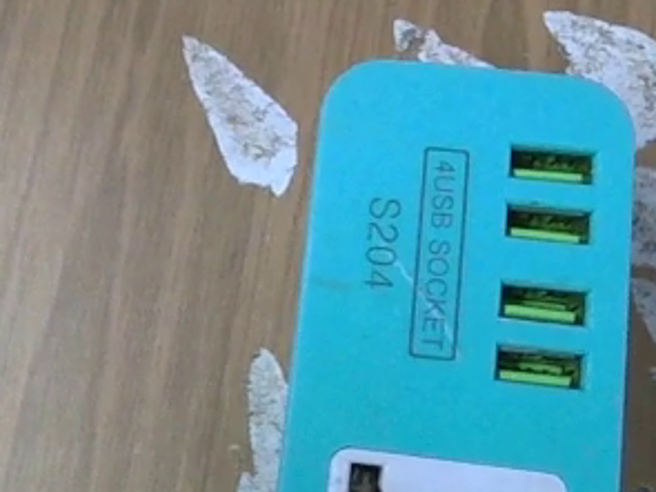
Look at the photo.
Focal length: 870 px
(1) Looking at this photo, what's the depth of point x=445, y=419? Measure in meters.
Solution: 0.129 m.
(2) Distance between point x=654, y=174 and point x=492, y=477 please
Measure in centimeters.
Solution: 7.3 cm.
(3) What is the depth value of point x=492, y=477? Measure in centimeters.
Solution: 12.8 cm.
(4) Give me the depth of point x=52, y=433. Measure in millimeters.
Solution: 157 mm.
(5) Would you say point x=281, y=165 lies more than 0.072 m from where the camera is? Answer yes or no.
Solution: Yes.
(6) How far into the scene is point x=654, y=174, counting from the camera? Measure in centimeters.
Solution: 17.0 cm.
